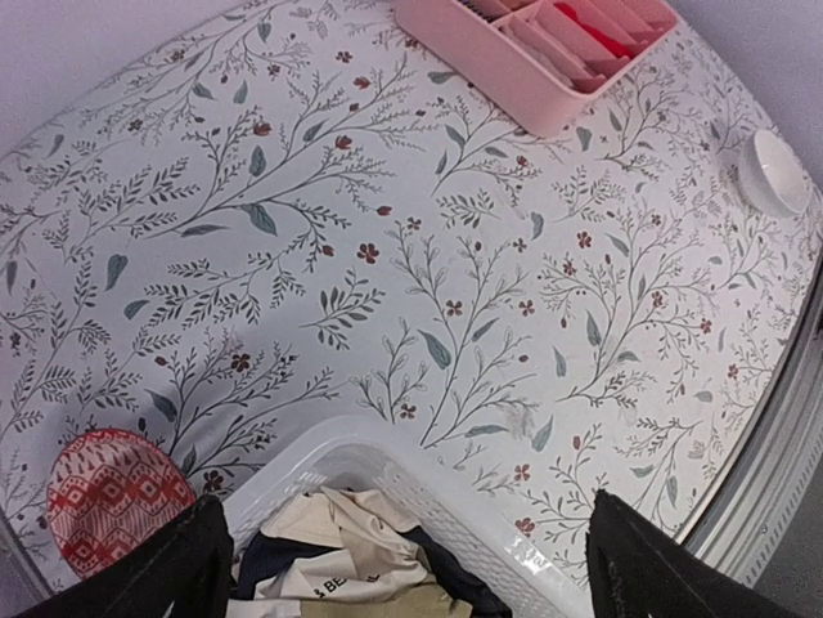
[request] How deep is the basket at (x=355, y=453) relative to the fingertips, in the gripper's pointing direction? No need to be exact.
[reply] 10 cm
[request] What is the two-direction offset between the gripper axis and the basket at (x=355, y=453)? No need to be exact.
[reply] 3 cm to the left, then 8 cm down
